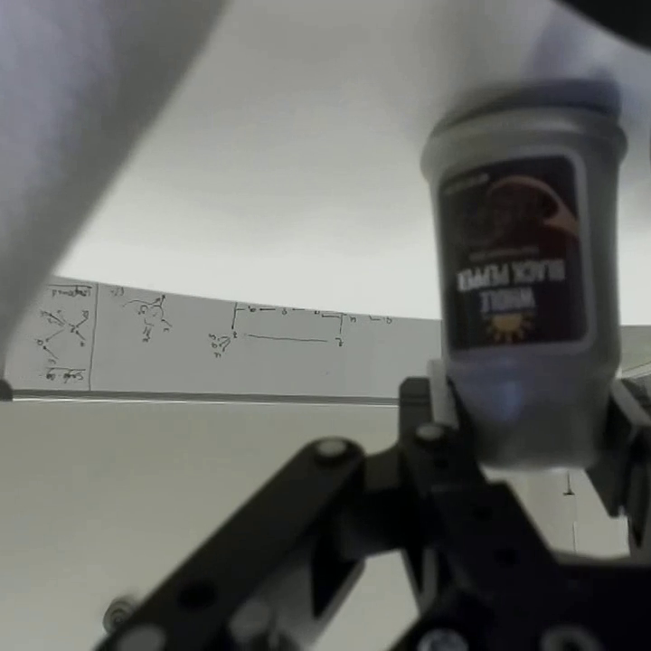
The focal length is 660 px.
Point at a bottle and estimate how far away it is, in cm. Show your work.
Pixel: (526, 272)
Endpoints: (523, 89), (523, 465)
Apparent span = 465 − 89 = 376 px
Actual span ≈ 7.8 cm
Depth = focal length × actual span ÷ apparent span = 660 × 7.8 ÷ 376 = 13.7 cm
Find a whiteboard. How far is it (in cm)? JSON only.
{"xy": [282, 366], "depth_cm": 137.8}
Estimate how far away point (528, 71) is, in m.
0.130
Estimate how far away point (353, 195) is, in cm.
17.9
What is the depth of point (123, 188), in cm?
17.2
